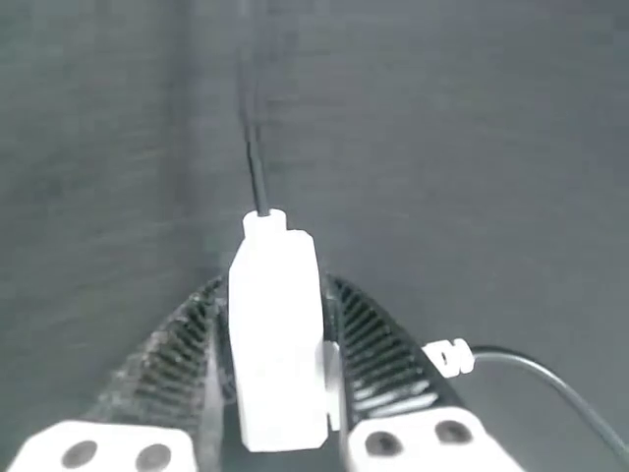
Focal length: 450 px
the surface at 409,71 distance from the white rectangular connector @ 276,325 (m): 0.11
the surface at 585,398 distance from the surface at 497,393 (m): 0.06
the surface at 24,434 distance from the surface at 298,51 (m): 0.15
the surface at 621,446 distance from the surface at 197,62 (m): 0.28
